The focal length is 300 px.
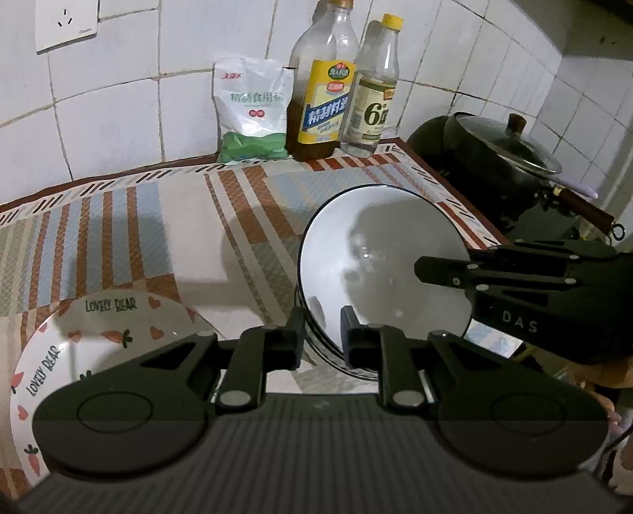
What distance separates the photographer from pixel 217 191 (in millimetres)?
357

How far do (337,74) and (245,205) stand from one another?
0.712ft

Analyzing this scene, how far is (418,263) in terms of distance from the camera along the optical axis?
0.199 meters

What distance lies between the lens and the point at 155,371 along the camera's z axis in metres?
0.064

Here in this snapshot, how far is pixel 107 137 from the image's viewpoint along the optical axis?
309mm

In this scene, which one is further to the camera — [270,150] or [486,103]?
[486,103]

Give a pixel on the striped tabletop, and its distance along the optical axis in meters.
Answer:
(131, 237), 0.278 meters

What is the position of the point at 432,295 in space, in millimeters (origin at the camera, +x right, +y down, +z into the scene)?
(79, 36, 194)

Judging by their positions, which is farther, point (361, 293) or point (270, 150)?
point (270, 150)

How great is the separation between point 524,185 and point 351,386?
1.509 feet

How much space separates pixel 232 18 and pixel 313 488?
0.426 m

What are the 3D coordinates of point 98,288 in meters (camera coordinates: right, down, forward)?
(-0.217, 0.043, 0.228)

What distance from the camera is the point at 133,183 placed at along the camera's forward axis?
0.335m

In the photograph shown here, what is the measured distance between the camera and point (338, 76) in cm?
35.8

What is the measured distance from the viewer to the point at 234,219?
12.98 inches

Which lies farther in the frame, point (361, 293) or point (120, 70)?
point (120, 70)

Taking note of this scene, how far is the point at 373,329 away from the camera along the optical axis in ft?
0.332

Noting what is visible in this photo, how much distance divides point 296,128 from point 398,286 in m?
0.305
